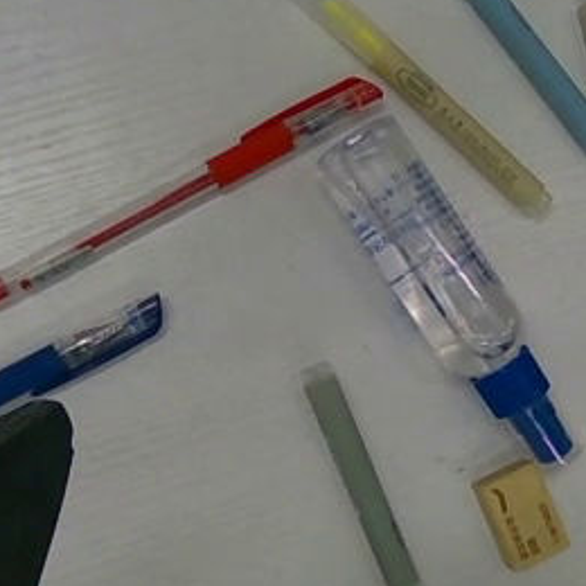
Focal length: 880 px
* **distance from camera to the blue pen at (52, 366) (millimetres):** 277
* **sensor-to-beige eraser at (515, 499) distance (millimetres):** 301
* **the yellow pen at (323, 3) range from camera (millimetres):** 308
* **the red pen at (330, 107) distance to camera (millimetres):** 302
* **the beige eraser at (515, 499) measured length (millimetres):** 34
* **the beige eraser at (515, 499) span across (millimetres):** 23
